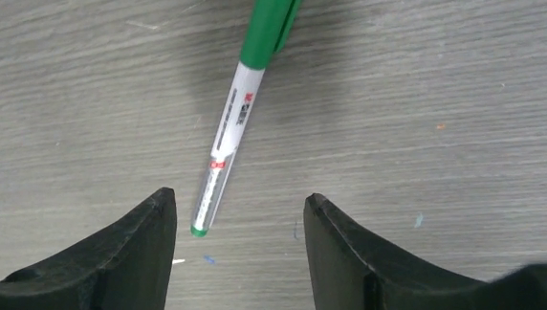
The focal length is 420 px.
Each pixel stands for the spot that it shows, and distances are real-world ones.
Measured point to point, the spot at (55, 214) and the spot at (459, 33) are 8.5 in apart.
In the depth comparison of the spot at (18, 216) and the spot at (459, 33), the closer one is the spot at (459, 33).
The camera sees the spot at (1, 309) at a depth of 1.8 in.
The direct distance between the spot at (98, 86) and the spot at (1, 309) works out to 5.5 in.
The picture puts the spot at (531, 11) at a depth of 5.4 in.
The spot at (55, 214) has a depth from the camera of 8.8 in.
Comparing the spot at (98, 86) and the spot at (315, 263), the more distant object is the spot at (98, 86).
